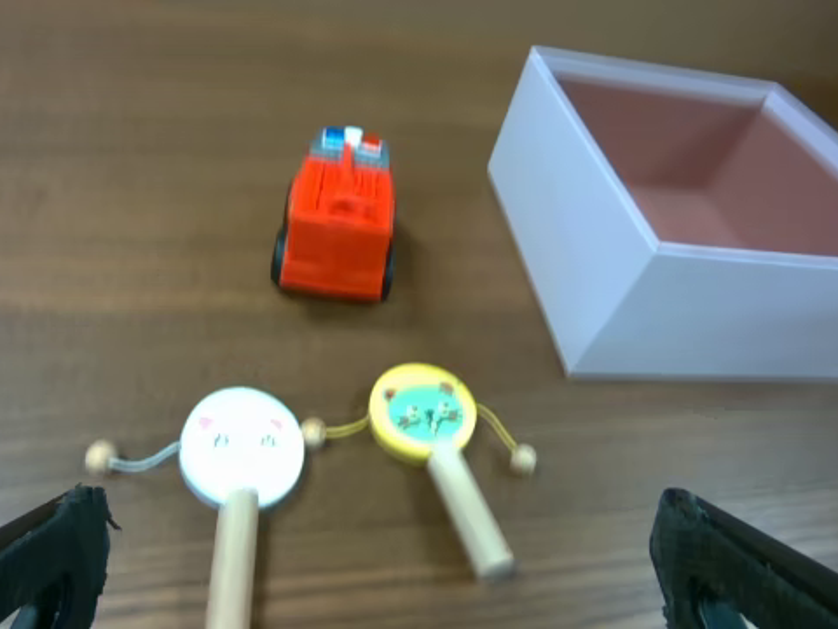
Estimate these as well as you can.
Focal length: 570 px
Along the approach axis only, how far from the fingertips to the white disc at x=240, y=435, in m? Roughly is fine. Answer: Approx. 0.11 m
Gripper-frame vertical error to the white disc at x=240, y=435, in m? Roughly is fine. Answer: 0.07 m down
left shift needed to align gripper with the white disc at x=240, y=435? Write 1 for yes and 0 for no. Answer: 1
